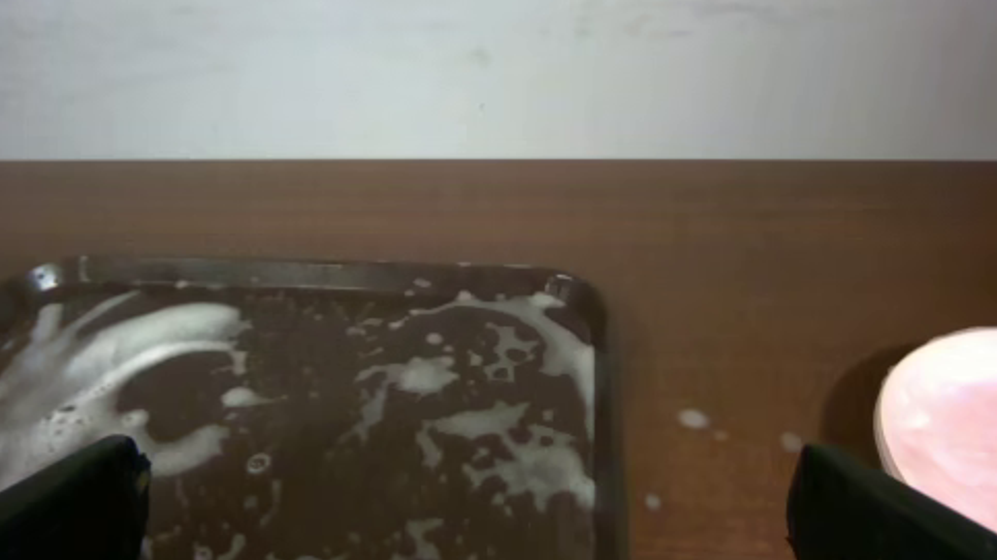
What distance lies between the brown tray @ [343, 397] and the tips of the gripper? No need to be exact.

27 centimeters

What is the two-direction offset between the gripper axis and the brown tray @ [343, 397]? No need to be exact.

7 centimeters to the left, 16 centimeters down

